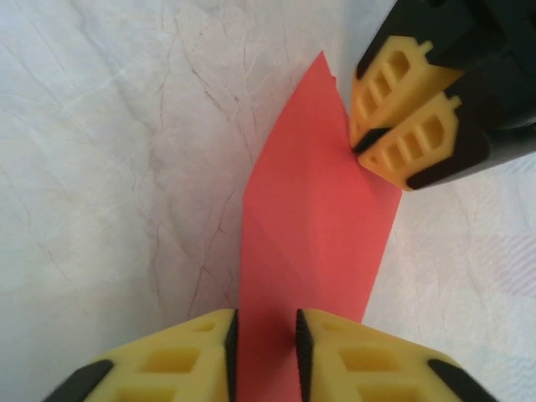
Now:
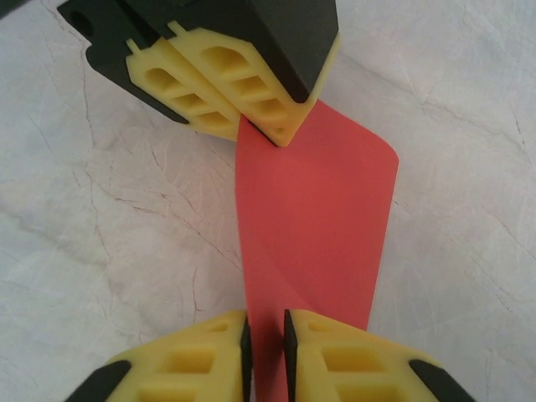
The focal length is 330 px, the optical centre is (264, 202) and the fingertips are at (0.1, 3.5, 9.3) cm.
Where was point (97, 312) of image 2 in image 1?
[126, 178]
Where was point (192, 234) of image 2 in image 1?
[245, 153]
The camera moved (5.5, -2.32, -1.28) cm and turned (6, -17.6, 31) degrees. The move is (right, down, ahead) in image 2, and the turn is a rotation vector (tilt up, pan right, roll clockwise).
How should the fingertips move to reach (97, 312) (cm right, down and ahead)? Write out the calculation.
Same point in image 1: (126, 178)
Lens distortion: small
Corrected for the turn = (126, 178) rotated by (-6, 17.6, -31) degrees = (245, 255)
Parallax in x = 245 - 97 = 148 px
Pixels from centre = 245 - 264 = -19 px
Depth = (focal length * move right - pixels from centre * move ahead) / parallax = (330 * 5.5 - (-19) * (-1.28)) / 148 = (1815 - 24.32) / 148 = 1790.68 / 148 = 12.1 cm
Right of the camera = (x - centre x) * depth / focal length = (97 - 264) * 12.1 / 330 = -6.1 cm
Down from the camera = (y - centre y) * depth / focal length = (312 - 202) * 12.1 / 330 = 4.0 cm
Offset = (right, down, depth) - fingertips = (-6.1, 4.0, 12.1) - (0.1, 3.5, 9.3) = (-6.2, 0.5, 2.8) cm
Would the fingertips close on that exact spot? no
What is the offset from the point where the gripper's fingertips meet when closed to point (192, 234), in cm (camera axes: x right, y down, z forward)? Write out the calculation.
Same point in image 1: (245, 153)
Lens distortion: small
Corrected for the turn = (245, 153) rotated by (-6, 17.6, -31) degrees = (329, 176)
Parallax in x = 329 - 192 = 137 px
Pixels from centre = 329 - 264 = 65 px
Depth = (focal length * move right - pixels from centre * move ahead) / parallax = (330 * 5.5 - 65 * (-1.28)) / 137 = (1815 - (-83.2)) / 137 = 1898.2 / 137 = 13.9 cm
Right of the camera = (x - centre x) * depth / focal length = (192 - 264) * 13.9 / 330 = -3.0 cm
Down from the camera = (y - centre y) * depth / focal length = (234 - 202) * 13.9 / 330 = 1.3 cm
Offset = (right, down, depth) - fingertips = (-3.0, 1.3, 13.9) - (0.1, 3.5, 9.3) = (-3.1, -2.2, 4.6) cm
Would the fingertips close on that exact spot? no
